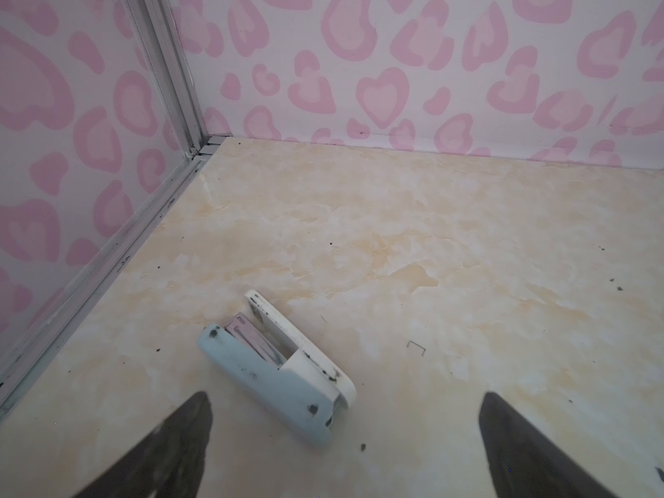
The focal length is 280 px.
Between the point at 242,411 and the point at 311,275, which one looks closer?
the point at 242,411

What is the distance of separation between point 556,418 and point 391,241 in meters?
0.176

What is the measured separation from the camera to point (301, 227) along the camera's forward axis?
297 mm

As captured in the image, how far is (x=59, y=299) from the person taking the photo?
0.965 ft

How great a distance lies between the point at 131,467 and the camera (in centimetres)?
6.6

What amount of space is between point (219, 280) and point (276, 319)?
87mm

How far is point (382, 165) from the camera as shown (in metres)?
0.378

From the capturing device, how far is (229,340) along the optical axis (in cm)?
18.2

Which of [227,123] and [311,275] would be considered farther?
[227,123]

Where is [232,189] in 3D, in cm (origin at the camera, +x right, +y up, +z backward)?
(-11.9, 6.7, -34.1)

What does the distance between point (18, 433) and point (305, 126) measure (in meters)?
0.414

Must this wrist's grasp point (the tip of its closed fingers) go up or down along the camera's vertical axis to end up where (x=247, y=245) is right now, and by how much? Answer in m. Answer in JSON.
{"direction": "up", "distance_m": 0.054}

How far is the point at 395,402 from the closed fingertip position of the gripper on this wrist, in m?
0.108

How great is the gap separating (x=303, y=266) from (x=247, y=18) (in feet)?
1.033

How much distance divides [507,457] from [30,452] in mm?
250

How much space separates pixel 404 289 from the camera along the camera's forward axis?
243mm

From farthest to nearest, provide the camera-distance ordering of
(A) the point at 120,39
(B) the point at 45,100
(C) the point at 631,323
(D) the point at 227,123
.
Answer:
(D) the point at 227,123, (A) the point at 120,39, (B) the point at 45,100, (C) the point at 631,323

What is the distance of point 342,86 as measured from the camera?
39.3 centimetres

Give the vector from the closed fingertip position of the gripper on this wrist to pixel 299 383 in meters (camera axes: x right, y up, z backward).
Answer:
(-0.022, -0.023, -0.071)

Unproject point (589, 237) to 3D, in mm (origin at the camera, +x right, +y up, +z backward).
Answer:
(274, 11, -285)

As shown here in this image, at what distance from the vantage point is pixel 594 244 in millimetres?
277

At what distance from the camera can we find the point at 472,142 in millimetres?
417

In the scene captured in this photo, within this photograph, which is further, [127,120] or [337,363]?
[127,120]

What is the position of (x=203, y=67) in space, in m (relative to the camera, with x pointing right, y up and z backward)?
(-0.182, 0.242, -0.404)

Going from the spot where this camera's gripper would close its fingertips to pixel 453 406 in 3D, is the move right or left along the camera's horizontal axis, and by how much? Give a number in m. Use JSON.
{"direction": "right", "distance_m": 0.078}

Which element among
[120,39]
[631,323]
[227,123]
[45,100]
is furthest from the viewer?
[227,123]

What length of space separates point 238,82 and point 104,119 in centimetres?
17.2
